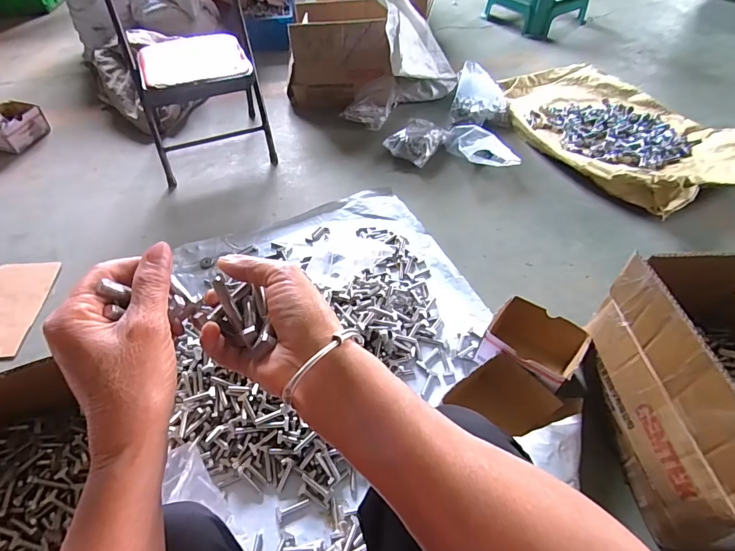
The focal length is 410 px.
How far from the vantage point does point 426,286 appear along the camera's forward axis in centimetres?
92.1

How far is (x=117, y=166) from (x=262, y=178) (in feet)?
1.512

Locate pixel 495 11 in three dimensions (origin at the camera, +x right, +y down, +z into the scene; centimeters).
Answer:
(57.2, -119.2, 190.8)

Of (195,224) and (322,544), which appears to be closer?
(322,544)

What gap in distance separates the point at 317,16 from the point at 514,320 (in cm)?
124.9

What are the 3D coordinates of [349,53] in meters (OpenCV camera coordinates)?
(-0.059, -0.695, 1.289)

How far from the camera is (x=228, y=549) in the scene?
264 mm

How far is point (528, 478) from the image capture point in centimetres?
22.4

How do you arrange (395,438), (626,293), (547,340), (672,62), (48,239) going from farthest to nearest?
(672,62)
(48,239)
(547,340)
(626,293)
(395,438)

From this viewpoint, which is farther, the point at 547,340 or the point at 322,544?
the point at 547,340

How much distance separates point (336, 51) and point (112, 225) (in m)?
0.850

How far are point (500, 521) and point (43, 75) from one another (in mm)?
2249

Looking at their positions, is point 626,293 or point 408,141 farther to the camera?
point 408,141

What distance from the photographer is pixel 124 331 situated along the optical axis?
0.710 feet

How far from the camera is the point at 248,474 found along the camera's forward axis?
657 mm

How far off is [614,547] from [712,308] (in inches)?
29.81

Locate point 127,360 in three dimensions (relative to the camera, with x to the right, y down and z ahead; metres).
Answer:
(-0.129, 0.046, 0.210)

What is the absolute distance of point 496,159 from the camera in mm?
1177

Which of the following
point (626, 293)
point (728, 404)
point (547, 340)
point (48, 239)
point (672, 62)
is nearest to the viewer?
point (728, 404)

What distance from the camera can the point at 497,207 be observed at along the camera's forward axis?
43.32 inches

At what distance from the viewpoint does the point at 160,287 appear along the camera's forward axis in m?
0.240

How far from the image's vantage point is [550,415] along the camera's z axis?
700 millimetres

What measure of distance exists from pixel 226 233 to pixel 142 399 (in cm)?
88.3
